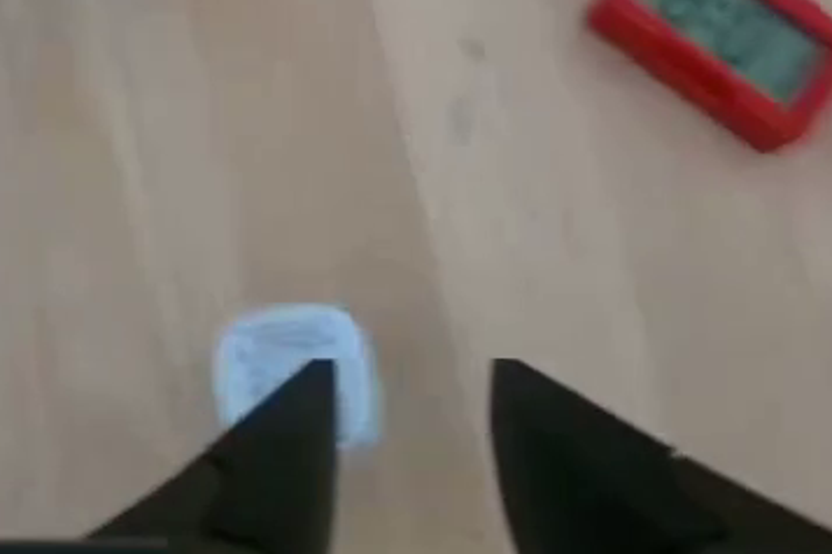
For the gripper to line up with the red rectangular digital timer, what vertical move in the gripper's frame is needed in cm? 4.3 cm up.
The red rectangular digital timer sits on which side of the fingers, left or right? Right.
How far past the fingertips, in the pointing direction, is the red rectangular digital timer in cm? 10.1 cm.
